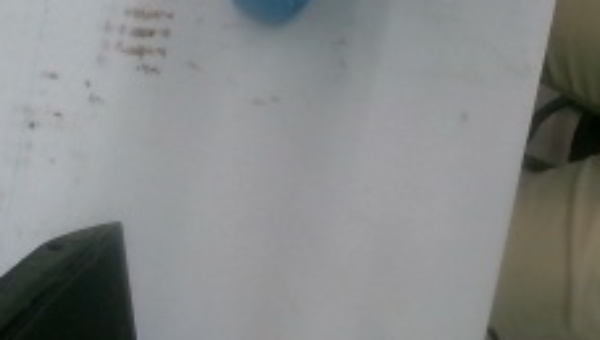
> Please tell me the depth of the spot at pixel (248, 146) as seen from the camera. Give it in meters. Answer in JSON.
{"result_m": 0.344}
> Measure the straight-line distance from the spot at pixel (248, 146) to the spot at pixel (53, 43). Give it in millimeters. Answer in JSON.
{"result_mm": 133}
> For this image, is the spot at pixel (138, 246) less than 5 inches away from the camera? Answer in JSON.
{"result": false}
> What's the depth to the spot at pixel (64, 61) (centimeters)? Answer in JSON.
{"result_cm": 35.3}
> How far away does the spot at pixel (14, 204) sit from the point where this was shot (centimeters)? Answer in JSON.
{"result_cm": 34.9}
